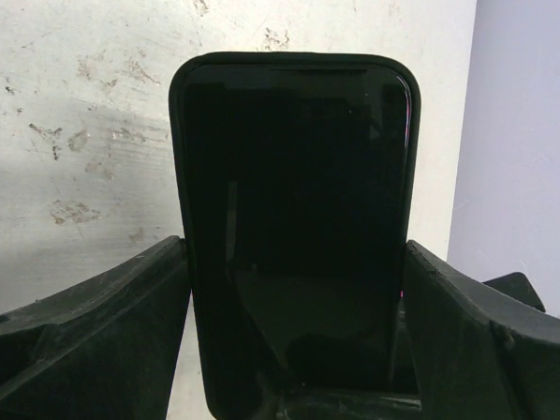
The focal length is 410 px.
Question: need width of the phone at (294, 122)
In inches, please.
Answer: Around 3 inches, I'd say.

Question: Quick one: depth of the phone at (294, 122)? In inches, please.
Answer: That's 5 inches.

